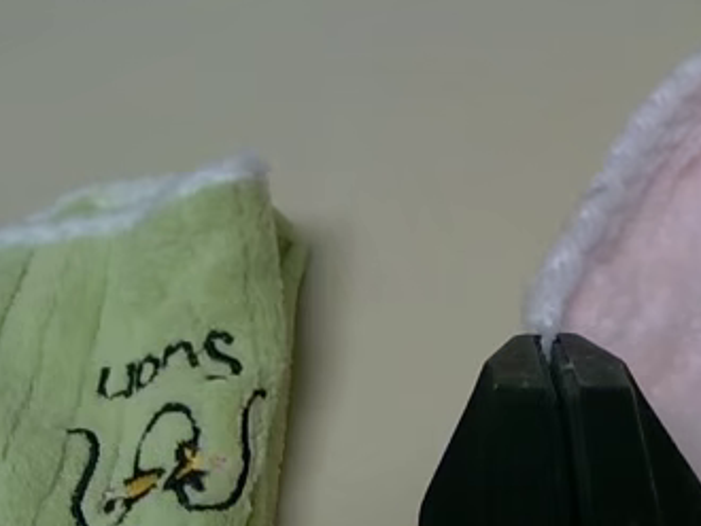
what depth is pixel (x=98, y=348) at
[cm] 22.1
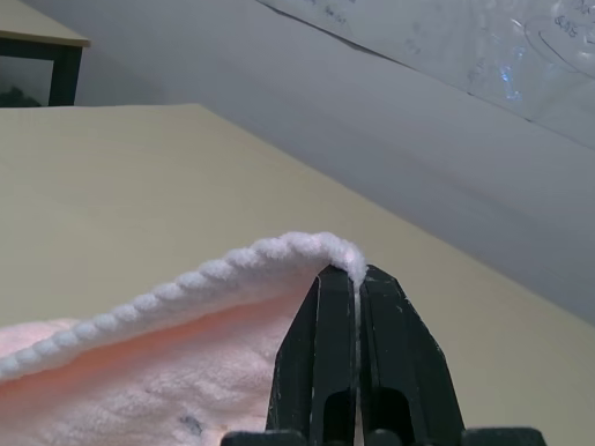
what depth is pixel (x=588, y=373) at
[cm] 69.0
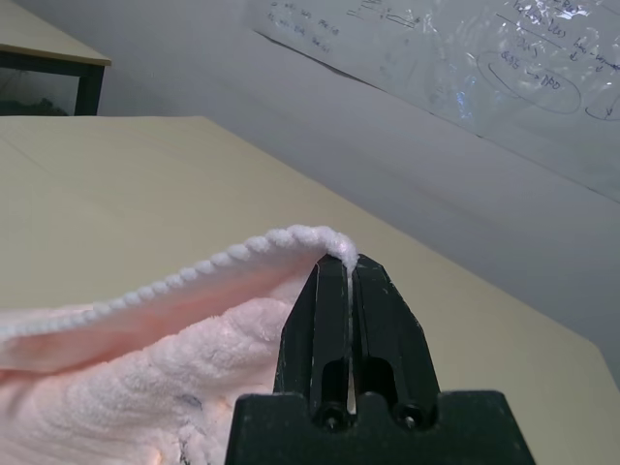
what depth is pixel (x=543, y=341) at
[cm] 76.4
